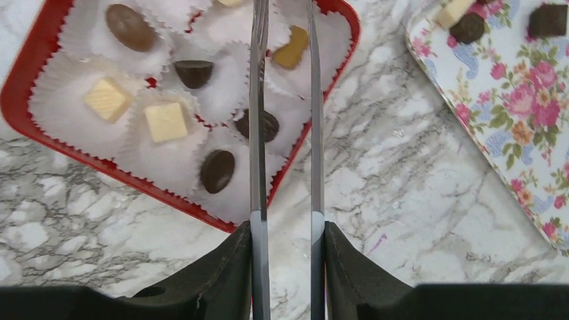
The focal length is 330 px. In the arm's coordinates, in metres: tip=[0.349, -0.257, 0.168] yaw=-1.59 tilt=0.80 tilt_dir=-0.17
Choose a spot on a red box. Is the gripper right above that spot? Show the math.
Red box: at (40, 43)
Going straight down, the gripper lands at: (271, 197)
Offset right in the image ≈ -0.151 m
Offset up in the image ≈ 0.106 m
Image right, in the arm's axes = (cos(yaw), sin(yaw)) = (cos(-1.59), sin(-1.59)) = (-0.019, -1.000)
Image up, in the arm's axes = (-sin(yaw), cos(yaw)) = (1.000, -0.019)
Move = offset right × image right + offset up × image up = -0.151 × (-0.019, -1.000) + 0.106 × (1.000, -0.019) = (0.109, 0.149) m
New position = tip + move = (0.349, -0.257) + (0.109, 0.149) = (0.458, -0.108) m
Distance to move = √(0.109² + 0.149²) = 0.185 m
Lined up (within 0.02 m)? 0.185 ≥ 0.02, so no
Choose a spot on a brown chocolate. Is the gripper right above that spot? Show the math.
Brown chocolate: at (218, 167)
Going straight down, the gripper lands at: (271, 197)
Offset right in the image ≈ -0.041 m
Offset up in the image ≈ 0.024 m
Image right, in the arm's axes = (cos(yaw), sin(yaw)) = (cos(-1.59), sin(-1.59)) = (-0.019, -1.000)
Image up, in the arm's axes = (-sin(yaw), cos(yaw)) = (1.000, -0.019)
Move = offset right × image right + offset up × image up = -0.041 × (-0.019, -1.000) + 0.024 × (1.000, -0.019) = (0.025, 0.041) m
New position = tip + move = (0.349, -0.257) + (0.025, 0.041) = (0.374, -0.216) m
Distance to move = √(0.025² + 0.041²) = 0.048 m
Lined up (within 0.02 m)? 0.048 ≥ 0.02, so no
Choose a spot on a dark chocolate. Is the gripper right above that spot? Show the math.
Dark chocolate: at (193, 70)
Going straight down, the gripper lands at: (271, 197)
Offset right in the image ≈ -0.059 m
Offset up in the image ≈ 0.099 m
Image right, in the arm's axes = (cos(yaw), sin(yaw)) = (cos(-1.59), sin(-1.59)) = (-0.019, -1.000)
Image up, in the arm's axes = (-sin(yaw), cos(yaw)) = (1.000, -0.019)
Move = offset right × image right + offset up × image up = -0.059 × (-0.019, -1.000) + 0.099 × (1.000, -0.019) = (0.100, 0.057) m
New position = tip + move = (0.349, -0.257) + (0.100, 0.057) = (0.449, -0.200) m
Distance to move = √(0.100² + 0.057²) = 0.115 m
Lined up (within 0.02 m)? 0.115 ≥ 0.02, so no
